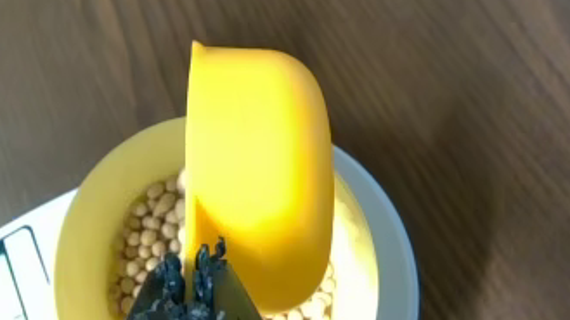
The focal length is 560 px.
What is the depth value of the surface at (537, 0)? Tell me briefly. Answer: Depth: 327 mm.
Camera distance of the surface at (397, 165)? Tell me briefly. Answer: That's 303 mm.
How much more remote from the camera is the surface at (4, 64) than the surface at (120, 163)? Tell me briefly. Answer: The surface at (4, 64) is 102 mm farther back.
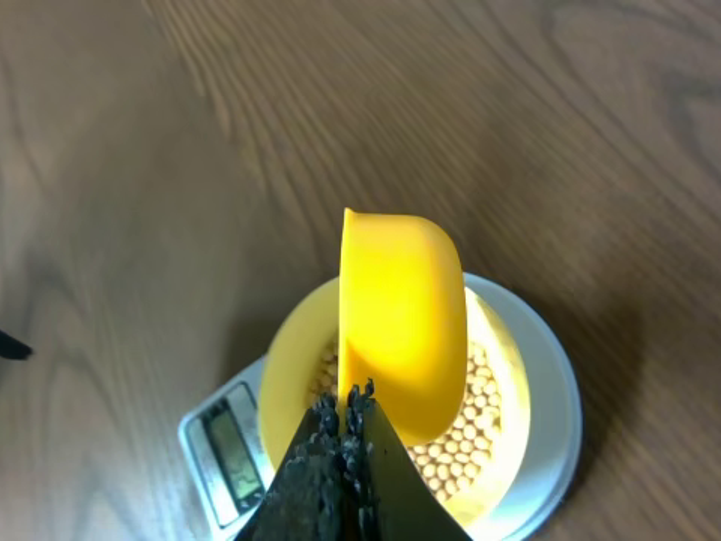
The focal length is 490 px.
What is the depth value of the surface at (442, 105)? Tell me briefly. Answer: Depth: 357 mm.
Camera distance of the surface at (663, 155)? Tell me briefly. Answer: That's 297 mm.
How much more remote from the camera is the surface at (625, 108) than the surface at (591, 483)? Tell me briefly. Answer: The surface at (625, 108) is 65 mm farther back.
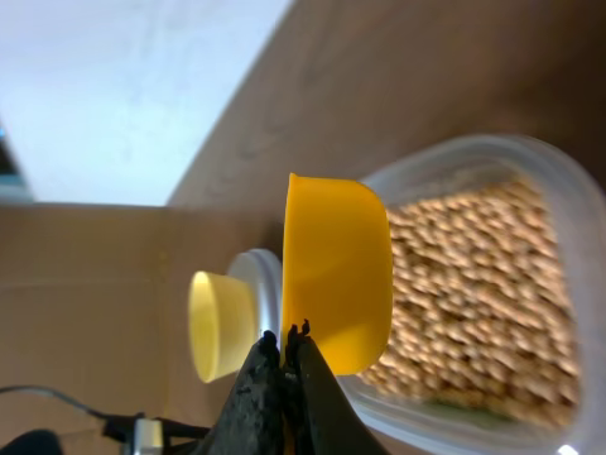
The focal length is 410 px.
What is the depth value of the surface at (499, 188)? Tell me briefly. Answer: Depth: 175 mm.
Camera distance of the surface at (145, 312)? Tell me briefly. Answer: That's 1150 mm.
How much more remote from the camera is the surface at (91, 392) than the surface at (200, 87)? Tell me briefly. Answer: The surface at (91, 392) is 436 mm farther back.
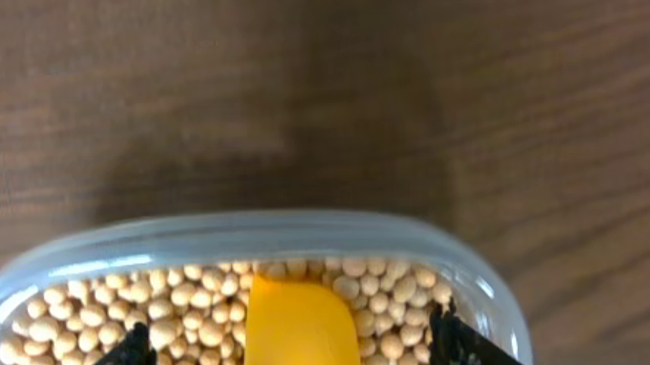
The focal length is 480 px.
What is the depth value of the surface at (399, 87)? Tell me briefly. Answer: Depth: 198 mm.
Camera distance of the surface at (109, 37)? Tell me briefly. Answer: That's 182 mm.
